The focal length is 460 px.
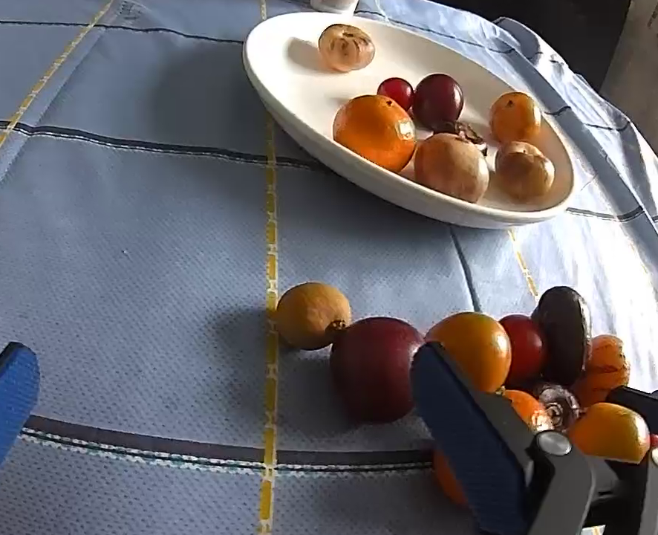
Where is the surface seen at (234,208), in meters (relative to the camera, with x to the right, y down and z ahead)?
(-0.047, -0.030, 0.225)

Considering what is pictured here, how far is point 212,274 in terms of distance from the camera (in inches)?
7.70

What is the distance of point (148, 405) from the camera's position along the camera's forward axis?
150 millimetres

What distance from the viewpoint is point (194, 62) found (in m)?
0.31

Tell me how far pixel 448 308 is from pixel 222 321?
0.371ft

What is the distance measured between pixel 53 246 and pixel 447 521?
0.667ft

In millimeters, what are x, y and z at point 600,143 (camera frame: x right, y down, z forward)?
(331, -131, 461)

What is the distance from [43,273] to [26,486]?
0.09 meters

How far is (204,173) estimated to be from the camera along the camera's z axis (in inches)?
9.24

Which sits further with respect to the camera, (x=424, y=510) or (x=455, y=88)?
(x=455, y=88)

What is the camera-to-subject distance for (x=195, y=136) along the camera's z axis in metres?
0.25

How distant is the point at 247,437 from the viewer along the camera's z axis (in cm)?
15.5

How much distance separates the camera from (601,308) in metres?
0.27

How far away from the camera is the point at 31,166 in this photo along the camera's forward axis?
0.20 metres

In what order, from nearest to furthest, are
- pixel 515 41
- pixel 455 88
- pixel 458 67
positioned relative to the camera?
pixel 455 88, pixel 458 67, pixel 515 41

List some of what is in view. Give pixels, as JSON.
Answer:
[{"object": "citrus", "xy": [610, 430]}]

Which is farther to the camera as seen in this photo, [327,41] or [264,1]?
[264,1]

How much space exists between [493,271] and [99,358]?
0.21m
